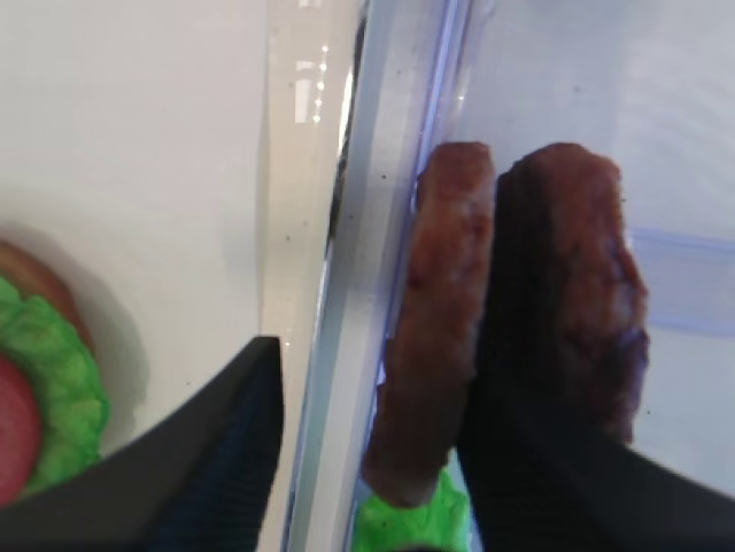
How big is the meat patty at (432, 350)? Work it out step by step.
Real size ≈ 7.8 cm
Endpoints: (401, 506), (473, 144)
Size in the image = sqrt((473 - 401)^2 + (506 - 144)^2) = 369 px
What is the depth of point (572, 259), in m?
0.105
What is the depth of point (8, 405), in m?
0.175
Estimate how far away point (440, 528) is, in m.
0.192
